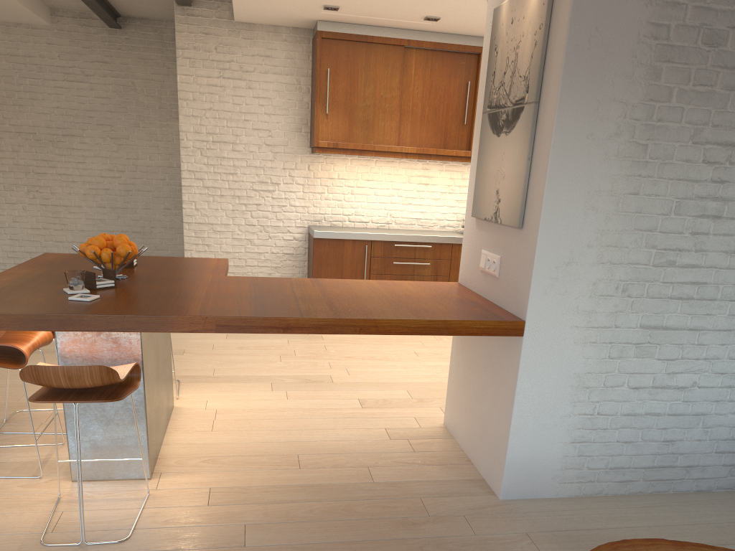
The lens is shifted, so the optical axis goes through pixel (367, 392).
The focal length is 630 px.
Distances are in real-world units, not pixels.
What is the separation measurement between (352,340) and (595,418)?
3.16 meters

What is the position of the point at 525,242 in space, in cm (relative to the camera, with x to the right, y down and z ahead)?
(72, -68, 283)

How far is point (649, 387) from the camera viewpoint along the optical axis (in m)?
3.07

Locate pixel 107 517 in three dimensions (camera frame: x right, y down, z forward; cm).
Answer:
(-116, 56, 279)

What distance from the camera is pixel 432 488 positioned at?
322cm

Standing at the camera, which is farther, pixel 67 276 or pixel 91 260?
pixel 91 260

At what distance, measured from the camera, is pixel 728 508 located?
319cm

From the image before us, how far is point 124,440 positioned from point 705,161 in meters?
2.95

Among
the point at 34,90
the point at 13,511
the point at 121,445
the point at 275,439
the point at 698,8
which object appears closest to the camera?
the point at 698,8

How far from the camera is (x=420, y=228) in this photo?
7089 millimetres

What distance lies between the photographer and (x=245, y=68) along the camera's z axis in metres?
6.24

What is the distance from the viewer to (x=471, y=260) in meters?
3.52

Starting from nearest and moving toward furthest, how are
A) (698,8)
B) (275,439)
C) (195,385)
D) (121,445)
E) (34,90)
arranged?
1. (698,8)
2. (121,445)
3. (275,439)
4. (195,385)
5. (34,90)

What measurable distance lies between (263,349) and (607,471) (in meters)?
3.21

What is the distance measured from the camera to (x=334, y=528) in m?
2.81

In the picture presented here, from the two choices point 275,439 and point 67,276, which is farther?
point 275,439

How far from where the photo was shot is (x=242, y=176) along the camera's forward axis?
6.58 meters

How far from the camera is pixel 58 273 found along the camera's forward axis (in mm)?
3289

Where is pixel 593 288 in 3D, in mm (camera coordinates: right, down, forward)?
(1025, -469, 2842)

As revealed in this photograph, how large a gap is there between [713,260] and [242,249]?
16.5ft

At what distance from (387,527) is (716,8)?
8.36ft

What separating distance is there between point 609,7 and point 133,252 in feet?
7.88

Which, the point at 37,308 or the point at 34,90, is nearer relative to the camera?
the point at 37,308
